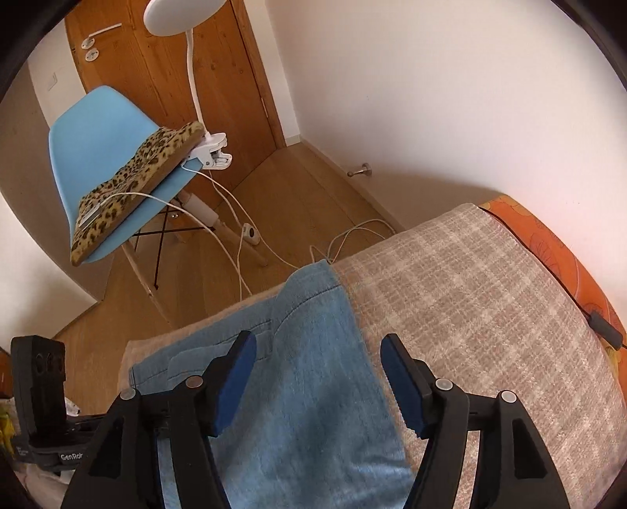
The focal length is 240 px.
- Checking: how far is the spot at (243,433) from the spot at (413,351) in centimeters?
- 15.8 cm.
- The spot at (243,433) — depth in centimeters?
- 15.8 cm.
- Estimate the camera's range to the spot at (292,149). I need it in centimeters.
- 122.8 cm.
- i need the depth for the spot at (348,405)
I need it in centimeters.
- 16.4 cm.
